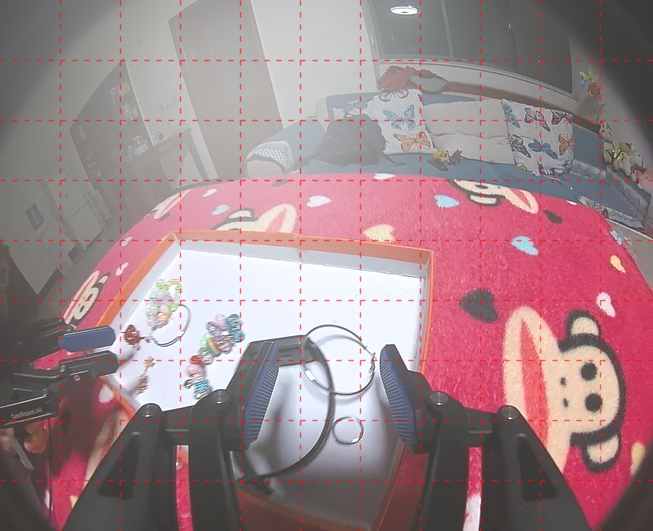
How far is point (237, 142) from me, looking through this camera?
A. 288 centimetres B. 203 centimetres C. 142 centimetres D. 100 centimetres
B
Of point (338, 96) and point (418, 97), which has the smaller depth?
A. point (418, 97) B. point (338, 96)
A
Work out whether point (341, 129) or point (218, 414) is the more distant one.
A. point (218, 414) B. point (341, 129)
B
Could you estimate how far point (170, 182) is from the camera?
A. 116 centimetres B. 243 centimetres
B
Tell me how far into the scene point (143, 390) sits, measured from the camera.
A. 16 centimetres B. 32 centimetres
A
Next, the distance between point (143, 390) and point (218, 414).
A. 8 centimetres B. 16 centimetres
B
